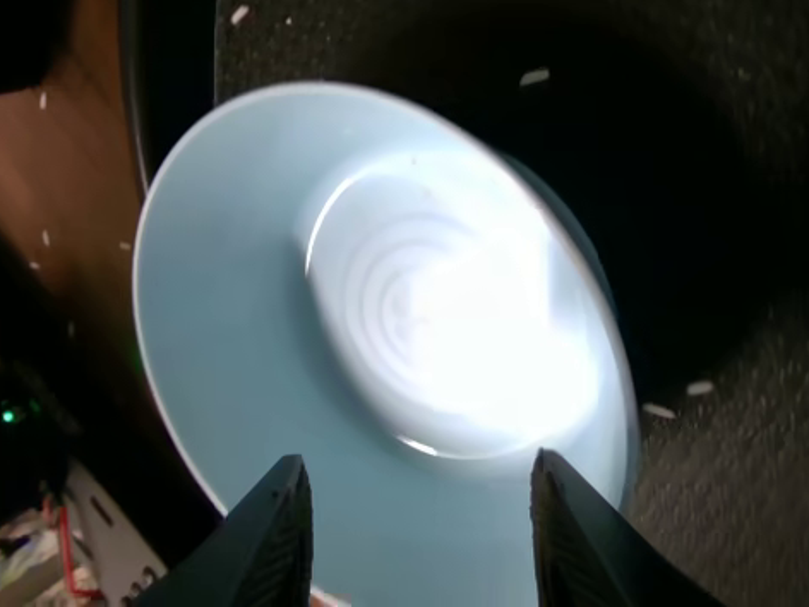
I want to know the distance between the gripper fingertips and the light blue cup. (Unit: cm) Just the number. 7
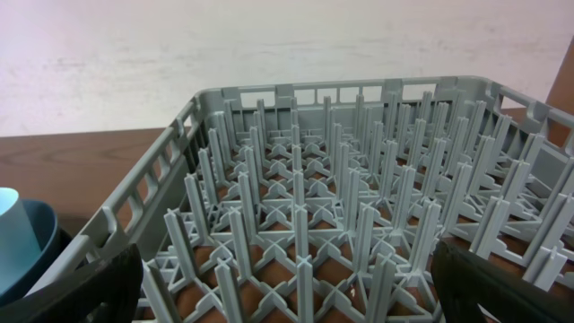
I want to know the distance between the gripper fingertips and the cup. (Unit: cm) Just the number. 32
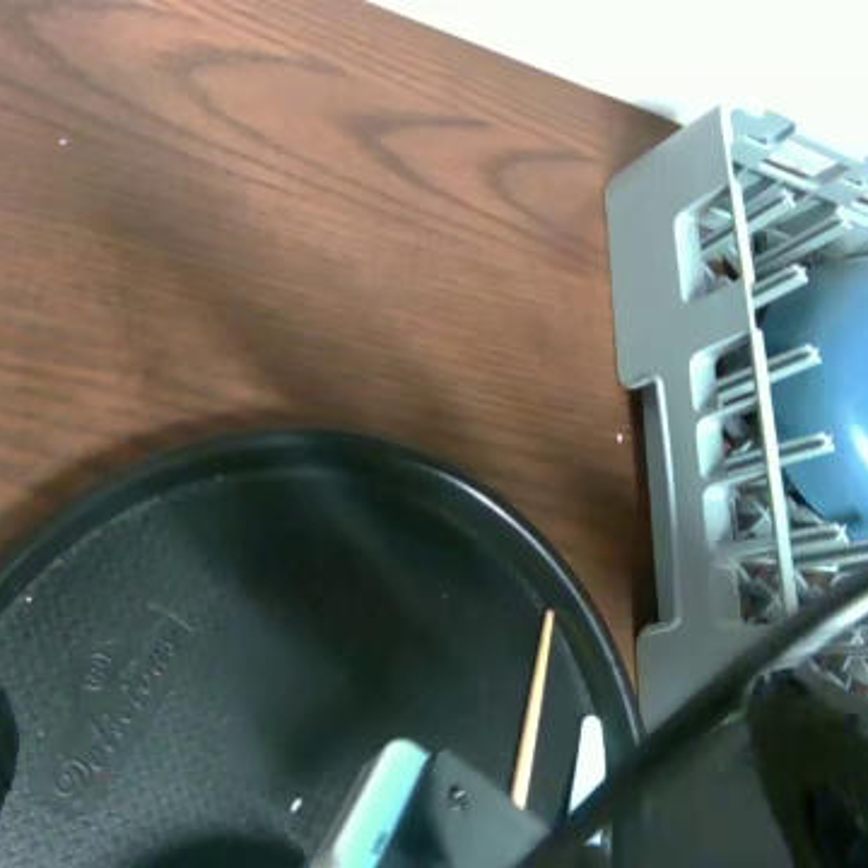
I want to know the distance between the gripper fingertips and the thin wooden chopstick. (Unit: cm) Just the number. 35
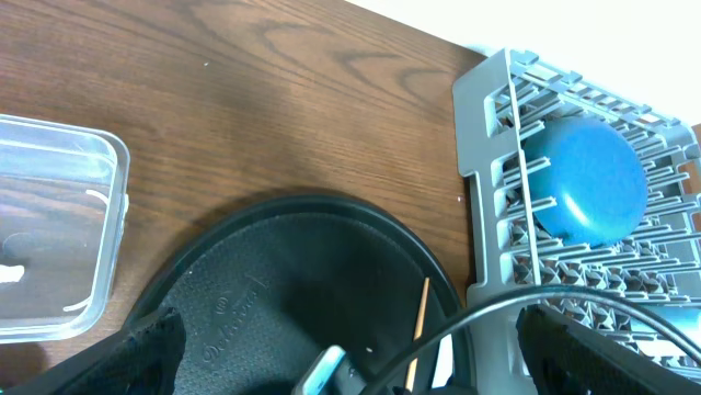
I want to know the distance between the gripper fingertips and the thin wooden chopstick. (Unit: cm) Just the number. 35
